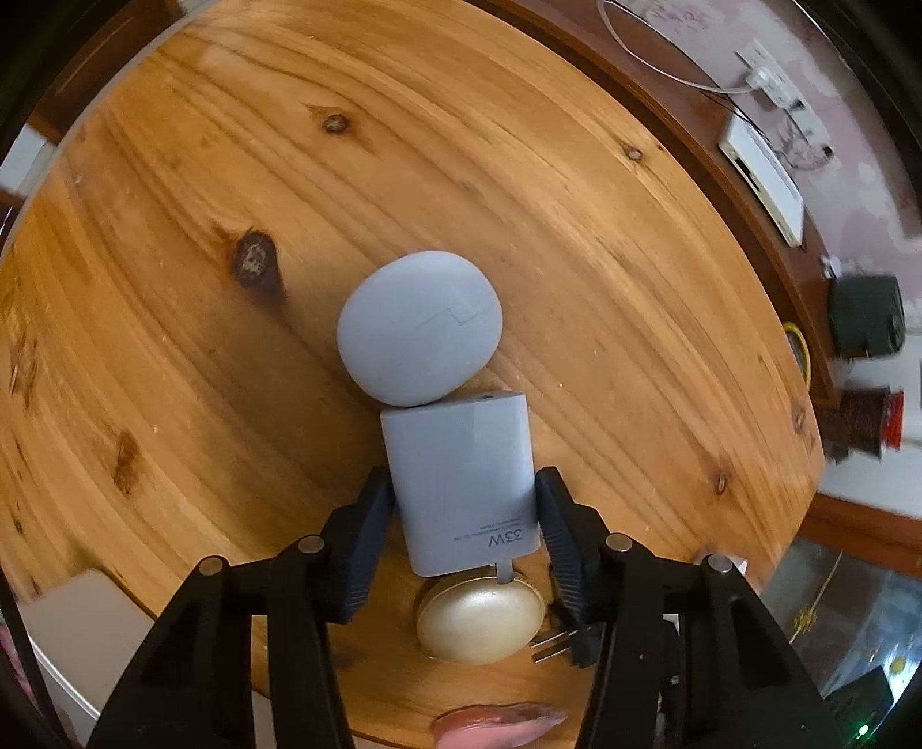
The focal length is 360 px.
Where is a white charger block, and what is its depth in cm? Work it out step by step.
Pixel: (459, 458)
Edges: (396, 495), (534, 471)
Size in the image = √((534 - 396)² + (495 - 471)²) = 140 px
Actual size ≈ 4.3 cm
Depth = focal length × actual size / size in the image = 360 × 4.3 / 140 = 11.1 cm
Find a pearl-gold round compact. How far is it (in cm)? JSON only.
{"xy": [475, 620], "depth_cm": 11.4}
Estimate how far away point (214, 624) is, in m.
0.044
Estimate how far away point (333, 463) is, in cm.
12.1
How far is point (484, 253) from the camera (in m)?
0.128
